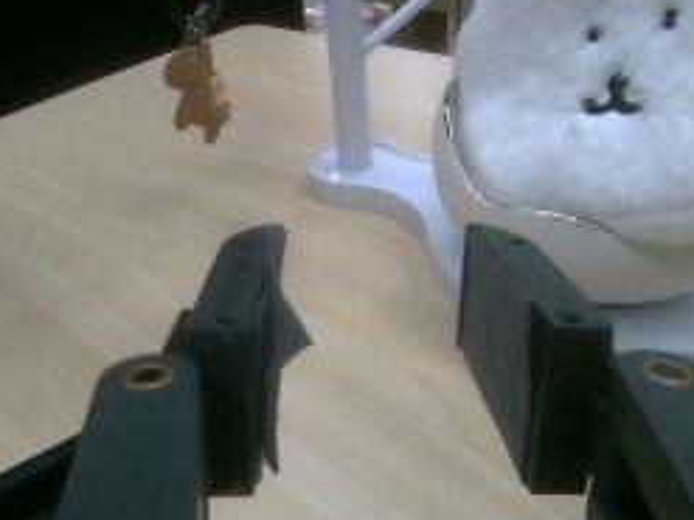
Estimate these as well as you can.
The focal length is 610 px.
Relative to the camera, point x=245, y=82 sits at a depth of 51.5 cm.
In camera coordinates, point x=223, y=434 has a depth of 7.6 cm.
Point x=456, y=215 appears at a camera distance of 24.3 cm.
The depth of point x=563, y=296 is 8.0 cm.
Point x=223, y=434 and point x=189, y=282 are 23.5 cm apart.
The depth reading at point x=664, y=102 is 19.0 cm.
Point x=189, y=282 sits 30.2 cm from the camera.
